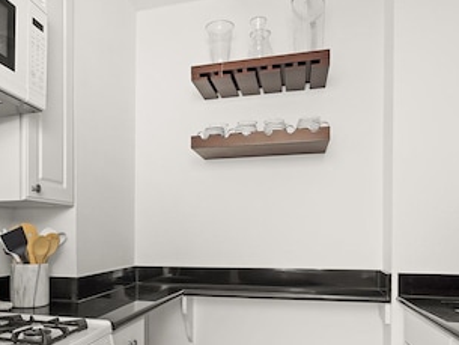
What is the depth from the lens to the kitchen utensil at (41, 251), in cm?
178.6
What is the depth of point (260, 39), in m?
2.188
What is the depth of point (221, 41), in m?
2.234
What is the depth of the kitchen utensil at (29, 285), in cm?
174.2
